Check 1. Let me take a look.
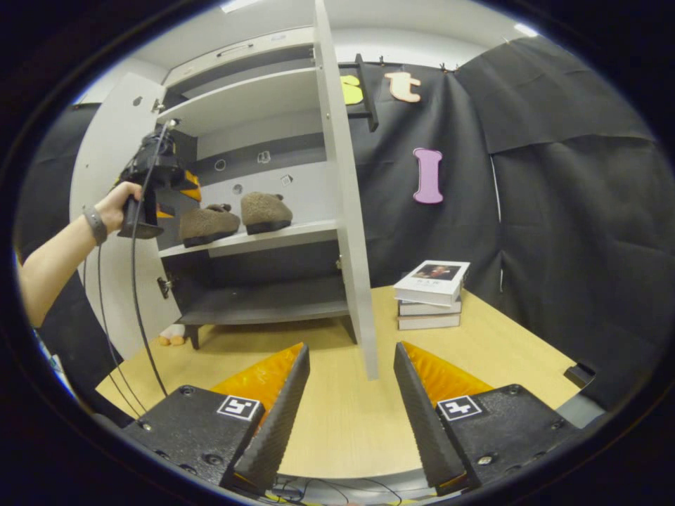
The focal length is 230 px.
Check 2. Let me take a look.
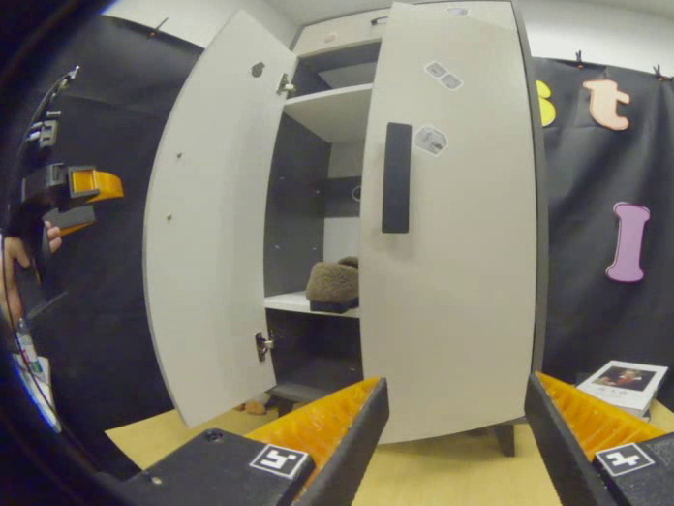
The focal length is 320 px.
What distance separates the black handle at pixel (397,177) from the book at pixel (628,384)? Approximately 672 millimetres
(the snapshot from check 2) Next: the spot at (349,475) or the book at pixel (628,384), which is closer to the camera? The spot at (349,475)
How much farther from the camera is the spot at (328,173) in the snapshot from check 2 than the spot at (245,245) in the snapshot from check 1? 122 millimetres
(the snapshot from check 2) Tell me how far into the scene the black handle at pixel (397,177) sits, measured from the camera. Approximately 369 millimetres
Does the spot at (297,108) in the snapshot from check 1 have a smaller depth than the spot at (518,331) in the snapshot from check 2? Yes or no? No
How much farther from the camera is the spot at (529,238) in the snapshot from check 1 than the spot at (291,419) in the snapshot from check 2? 614 millimetres
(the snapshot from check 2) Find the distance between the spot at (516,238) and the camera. Approximately 387 millimetres
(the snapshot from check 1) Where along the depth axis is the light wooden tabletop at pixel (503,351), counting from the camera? Approximately 362 millimetres
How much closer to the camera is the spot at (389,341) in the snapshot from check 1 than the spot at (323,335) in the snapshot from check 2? 308 millimetres
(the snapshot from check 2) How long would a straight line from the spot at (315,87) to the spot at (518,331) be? Approximately 787 millimetres
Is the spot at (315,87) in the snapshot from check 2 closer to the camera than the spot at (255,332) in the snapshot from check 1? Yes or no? No
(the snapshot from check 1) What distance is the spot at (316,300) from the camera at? Approximately 530 millimetres
